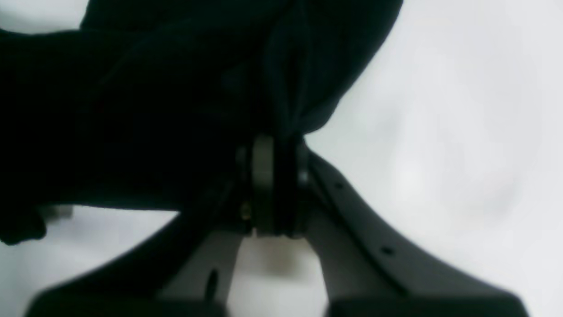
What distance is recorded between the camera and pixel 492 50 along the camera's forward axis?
138 mm

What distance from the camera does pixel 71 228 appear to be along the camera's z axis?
17.1cm

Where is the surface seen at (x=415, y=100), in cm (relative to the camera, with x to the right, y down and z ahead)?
(7.7, -3.3, 14.3)

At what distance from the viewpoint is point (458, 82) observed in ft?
0.461

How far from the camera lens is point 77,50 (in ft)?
0.454

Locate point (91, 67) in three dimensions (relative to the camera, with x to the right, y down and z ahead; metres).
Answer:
(-0.106, -0.051, 0.138)

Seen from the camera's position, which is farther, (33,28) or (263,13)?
(33,28)

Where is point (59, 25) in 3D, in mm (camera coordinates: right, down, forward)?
(-155, -93, 172)

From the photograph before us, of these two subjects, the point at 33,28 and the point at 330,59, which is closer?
the point at 330,59

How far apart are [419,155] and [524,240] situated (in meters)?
0.072

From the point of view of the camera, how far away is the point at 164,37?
0.426 ft

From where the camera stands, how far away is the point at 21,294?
6.92 inches

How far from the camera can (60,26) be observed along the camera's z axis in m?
0.172

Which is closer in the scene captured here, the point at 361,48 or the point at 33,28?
the point at 361,48

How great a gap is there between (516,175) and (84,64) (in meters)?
0.247

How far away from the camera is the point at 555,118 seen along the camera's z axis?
0.439 feet

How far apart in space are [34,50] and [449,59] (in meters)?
0.236

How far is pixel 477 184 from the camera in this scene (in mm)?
138

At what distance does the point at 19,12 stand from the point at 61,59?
9.2 cm

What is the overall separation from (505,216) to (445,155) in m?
0.046

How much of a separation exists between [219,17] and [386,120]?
4.19 inches
